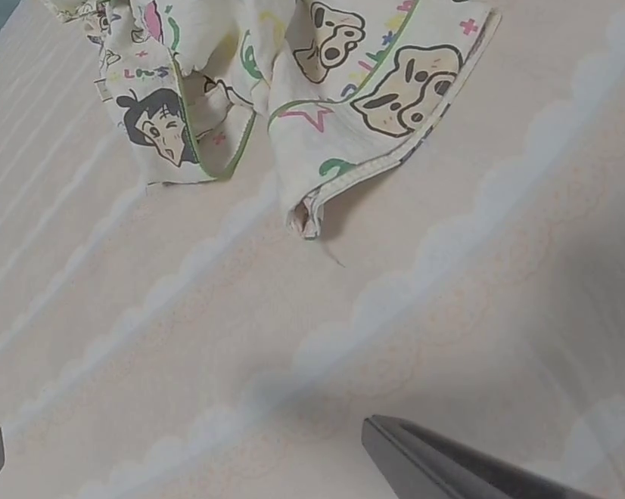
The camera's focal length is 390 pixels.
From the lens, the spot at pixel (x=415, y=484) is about 80 mm away.
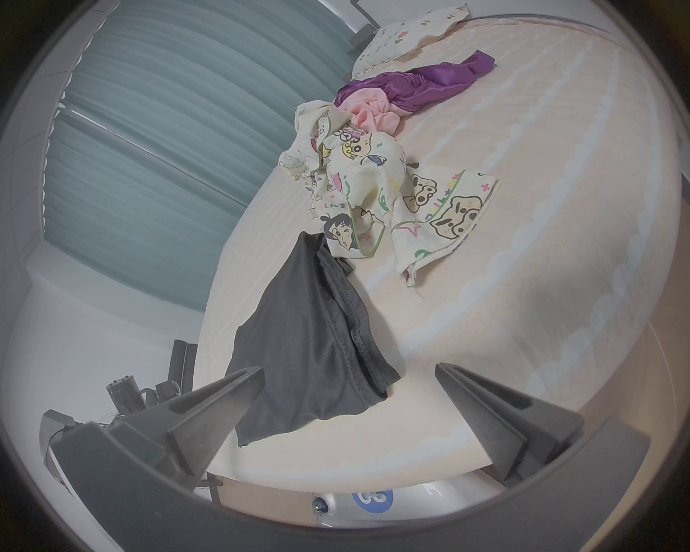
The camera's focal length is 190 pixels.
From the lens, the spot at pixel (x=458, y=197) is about 152 mm away.
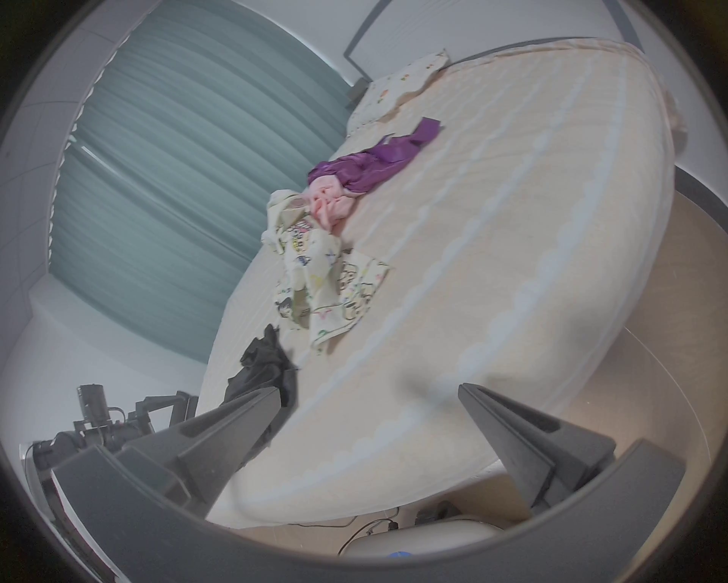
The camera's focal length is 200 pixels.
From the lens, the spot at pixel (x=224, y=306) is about 1769 mm away.
